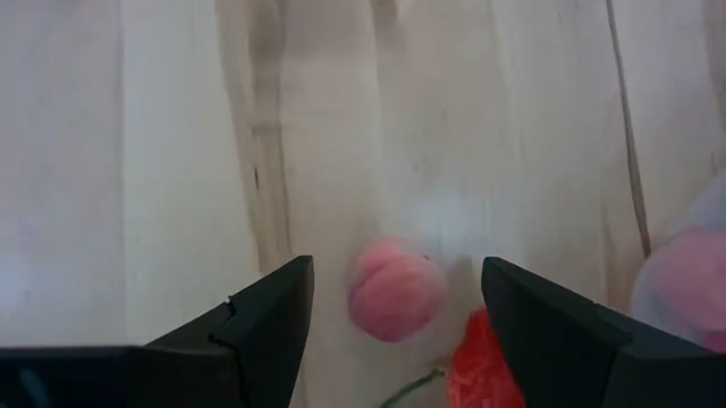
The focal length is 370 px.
Point (598,331) and point (680,146): which one is nearer to the camera?
=> Point (598,331).
Please estimate how far the red strawberry at (482,365) lies from point (244,44). Roughly is fine. Spell it out.
=> Twelve centimetres.
For this image, determine the depth of the red strawberry at (482,365). Roughly is fine. Spell it out.
=> Ten centimetres.
dist point (557,71) to point (52,113)? Roughly is fine. Spell it out.
=> Fifteen centimetres.
distance from point (598,331) to point (680,146)? Roughly is fine. Spell it out.
=> Eight centimetres.
Work out how far point (34,300) is from the camera's viewpoint. Roughly is fine. Spell it out.
=> Ten centimetres.
depth from camera for point (239,251)
Roughly is fine. Spell it out.
=> Ten centimetres.
Estimate the camera's range to point (557,71). Roughly is fine. Spell it out.
=> Eleven centimetres.
